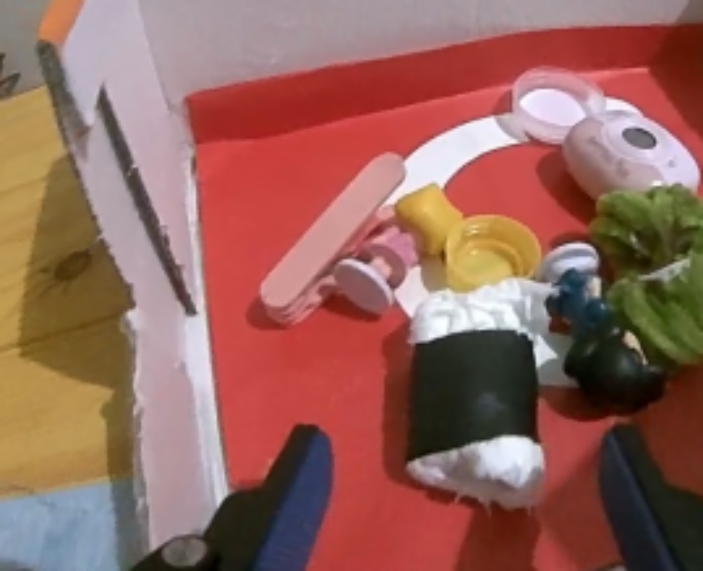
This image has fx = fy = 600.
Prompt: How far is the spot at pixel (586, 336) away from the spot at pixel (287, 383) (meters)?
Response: It's about 0.088 m.

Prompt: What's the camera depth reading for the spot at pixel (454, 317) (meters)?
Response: It's about 0.161 m away.

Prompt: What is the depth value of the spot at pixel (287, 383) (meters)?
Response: The depth is 0.177 m.

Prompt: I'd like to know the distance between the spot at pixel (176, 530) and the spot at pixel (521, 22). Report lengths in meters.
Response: Roughly 0.232 m.

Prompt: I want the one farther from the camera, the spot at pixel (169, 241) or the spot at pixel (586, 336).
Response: It's the spot at pixel (169, 241).

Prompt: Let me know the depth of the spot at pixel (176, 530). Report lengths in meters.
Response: Around 0.118 m.

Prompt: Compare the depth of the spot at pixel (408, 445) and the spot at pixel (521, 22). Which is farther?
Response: The more distant is the spot at pixel (521, 22).

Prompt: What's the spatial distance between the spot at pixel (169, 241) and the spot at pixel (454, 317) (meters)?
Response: Roughly 0.089 m.

